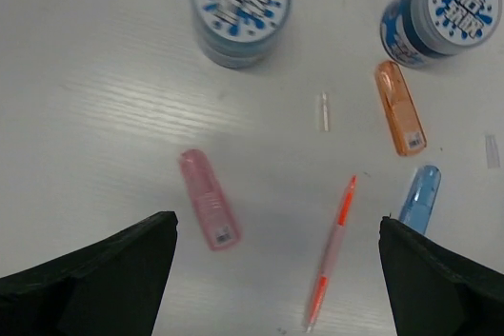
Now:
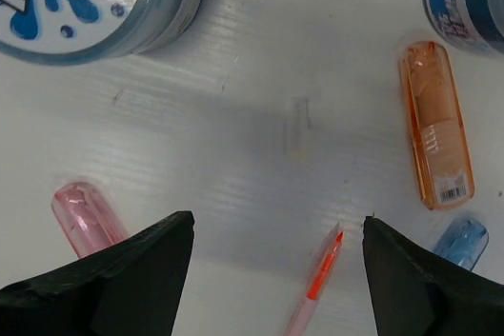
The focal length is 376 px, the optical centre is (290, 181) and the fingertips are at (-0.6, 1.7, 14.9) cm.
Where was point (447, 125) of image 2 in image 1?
[405, 103]
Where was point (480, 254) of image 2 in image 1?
[438, 185]
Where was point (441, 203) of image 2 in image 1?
[410, 149]
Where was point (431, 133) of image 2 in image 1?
[397, 109]
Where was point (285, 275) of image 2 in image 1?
[321, 204]
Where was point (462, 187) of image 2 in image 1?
[419, 139]
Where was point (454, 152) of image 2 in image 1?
[412, 119]
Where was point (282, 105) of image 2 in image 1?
[315, 98]
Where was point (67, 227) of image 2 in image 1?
[186, 177]
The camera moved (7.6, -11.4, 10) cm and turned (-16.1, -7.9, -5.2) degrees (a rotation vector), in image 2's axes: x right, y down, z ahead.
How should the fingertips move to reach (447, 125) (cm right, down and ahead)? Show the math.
In image 1: (405, 103)
Lens distortion: small
Corrected for the turn = (405, 103) rotated by (16.1, 7.9, 5.2) degrees = (494, -10)
Disparity in y = -10 - 125 = -135 px
Pixels from centre = -10 - 181 = -191 px
Depth = (focal length × move down - pixels from centre × move ahead) / disparity = (376 × (-11.4) - (-191) × 10) / (-135) = (-4286.4 - (-1910)) / (-135) = -2376.4 / (-135) = 17.6 cm
Right of the camera = (x - centre x) × depth / focal length = (447 - 290) × 17.6 / 376 = 7.3 cm
Down from the camera = (y - centre y) × depth / focal length = (125 - 181) × 17.6 / 376 = -2.6 cm
From the fingertips = (right, down, depth) - fingertips = (7.3, -2.6, 17.6) - (-0.6, 1.7, 14.9) = (7.9, -4.3, 2.7) cm
If I closed now, would that point be between the fingertips? no
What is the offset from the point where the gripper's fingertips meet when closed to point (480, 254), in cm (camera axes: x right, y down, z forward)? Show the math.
In image 1: (438, 185)
Lens distortion: small
Corrected for the turn = (438, 185) rotated by (16.1, 7.9, 5.2) degrees = (512, 91)
Disparity in y = 91 - 254 = -163 px
Pixels from centre = 91 - 181 = -90 px
Depth = (focal length × move down - pixels from centre × move ahead) / disparity = (376 × (-11.4) - (-90) × 10) / (-163) = (-4286.4 - (-900)) / (-163) = -3386.4 / (-163) = 20.8 cm
Right of the camera = (x - centre x) × depth / focal length = (480 - 290) × 20.8 / 376 = 10.5 cm
Down from the camera = (y - centre y) × depth / focal length = (254 - 181) × 20.8 / 376 = 4.0 cm
From the fingertips = (right, down, depth) - fingertips = (10.5, 4.0, 20.8) - (-0.6, 1.7, 14.9) = (11.1, 2.3, 5.9) cm
If I closed now, would that point be between the fingertips? no
